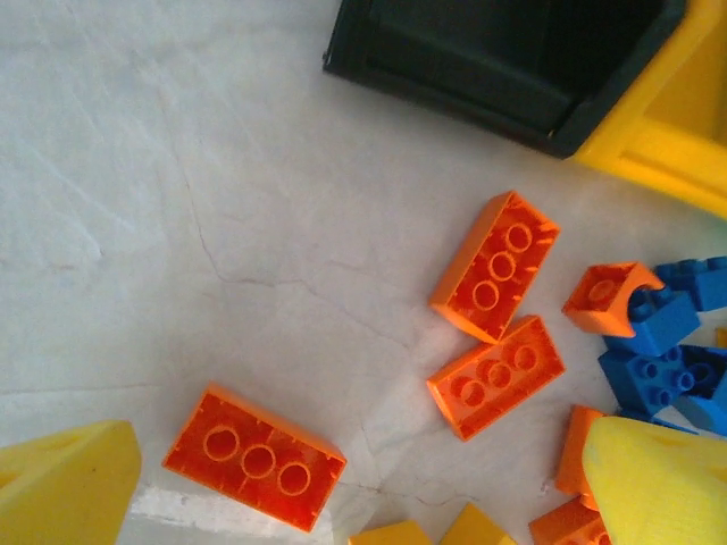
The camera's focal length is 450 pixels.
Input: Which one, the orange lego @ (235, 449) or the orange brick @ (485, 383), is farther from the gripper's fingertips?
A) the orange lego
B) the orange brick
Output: B
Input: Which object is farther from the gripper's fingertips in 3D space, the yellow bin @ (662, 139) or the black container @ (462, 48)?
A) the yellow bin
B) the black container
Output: A
